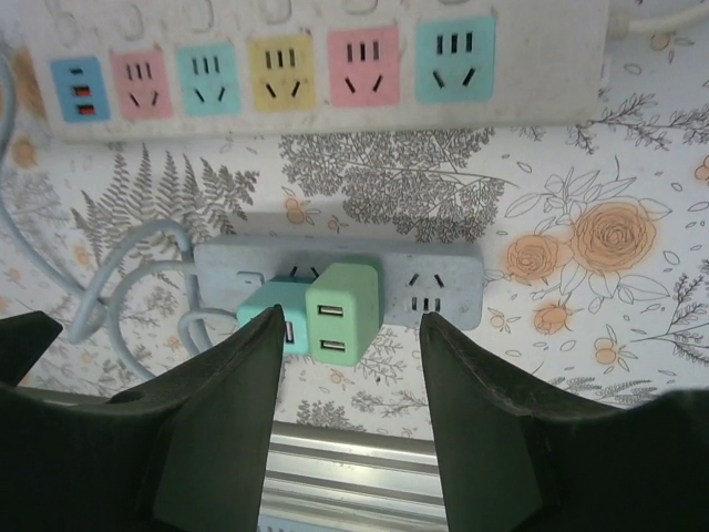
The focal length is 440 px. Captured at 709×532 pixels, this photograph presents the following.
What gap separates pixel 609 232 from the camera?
22.8cm

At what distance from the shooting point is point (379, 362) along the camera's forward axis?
11.54 inches

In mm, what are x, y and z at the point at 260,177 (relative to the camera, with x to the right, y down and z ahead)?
(-59, -53, 270)

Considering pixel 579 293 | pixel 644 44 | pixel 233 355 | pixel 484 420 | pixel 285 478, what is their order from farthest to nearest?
pixel 285 478 → pixel 579 293 → pixel 644 44 → pixel 233 355 → pixel 484 420

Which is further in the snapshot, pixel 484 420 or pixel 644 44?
pixel 644 44

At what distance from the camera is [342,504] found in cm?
34.9

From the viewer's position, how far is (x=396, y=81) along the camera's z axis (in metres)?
0.203

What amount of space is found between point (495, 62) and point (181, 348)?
28.9 centimetres

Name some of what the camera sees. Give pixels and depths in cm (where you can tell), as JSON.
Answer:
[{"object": "short grey strip", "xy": [443, 288], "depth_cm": 23.4}, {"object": "green plug", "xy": [341, 290], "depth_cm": 19.4}, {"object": "teal plug", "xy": [264, 302]}, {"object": "long white strip", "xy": [321, 105], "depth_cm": 21.5}]

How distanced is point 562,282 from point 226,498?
0.215 metres

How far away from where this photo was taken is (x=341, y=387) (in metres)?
0.308

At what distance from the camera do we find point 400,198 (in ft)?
0.826

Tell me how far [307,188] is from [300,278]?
0.181 ft

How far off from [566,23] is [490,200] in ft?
0.293

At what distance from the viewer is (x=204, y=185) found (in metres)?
0.282

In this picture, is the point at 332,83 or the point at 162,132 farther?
the point at 162,132

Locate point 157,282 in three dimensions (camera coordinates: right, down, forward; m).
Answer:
(-0.147, 0.013, 0.320)

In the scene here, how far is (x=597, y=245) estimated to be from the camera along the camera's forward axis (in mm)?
232
